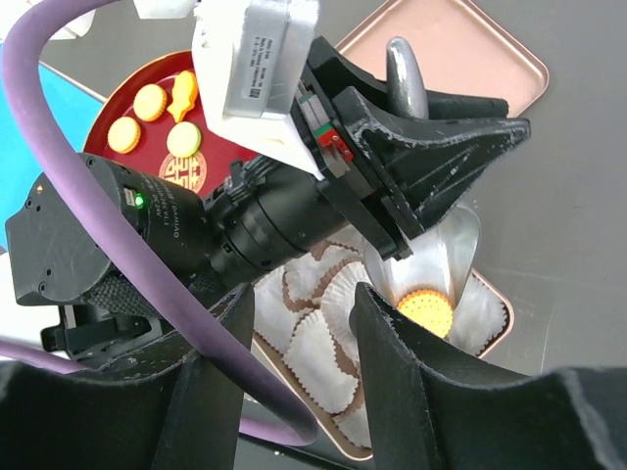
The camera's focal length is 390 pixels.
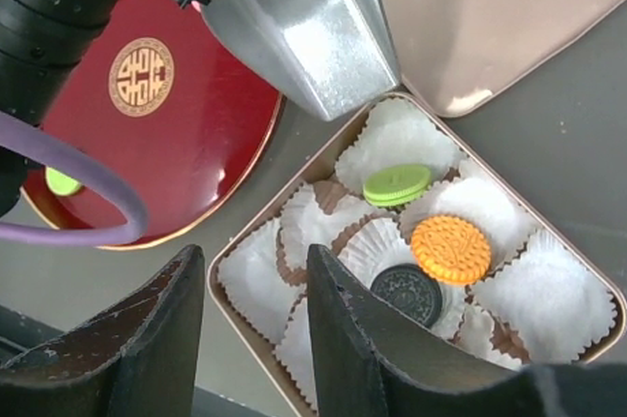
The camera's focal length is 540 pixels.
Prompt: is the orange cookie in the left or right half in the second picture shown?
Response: Right.

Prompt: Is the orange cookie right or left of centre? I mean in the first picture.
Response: Right.

